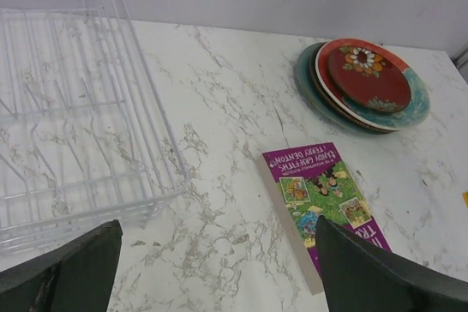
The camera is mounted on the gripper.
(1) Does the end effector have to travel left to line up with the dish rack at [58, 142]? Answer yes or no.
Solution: Yes
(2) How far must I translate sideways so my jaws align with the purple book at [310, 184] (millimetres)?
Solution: 127 mm to the right
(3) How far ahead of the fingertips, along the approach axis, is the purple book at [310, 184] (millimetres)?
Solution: Approx. 218 mm
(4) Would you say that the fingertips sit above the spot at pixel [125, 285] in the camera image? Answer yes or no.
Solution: Yes
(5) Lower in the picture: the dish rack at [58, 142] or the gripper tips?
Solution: The gripper tips
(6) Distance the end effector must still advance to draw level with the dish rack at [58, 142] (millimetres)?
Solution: Approx. 233 mm
